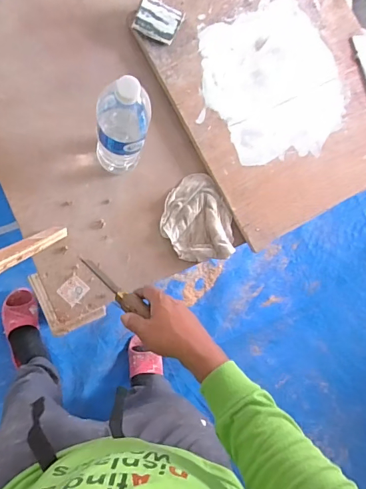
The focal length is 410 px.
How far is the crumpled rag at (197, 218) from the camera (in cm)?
75.0
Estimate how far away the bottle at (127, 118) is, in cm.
62.9
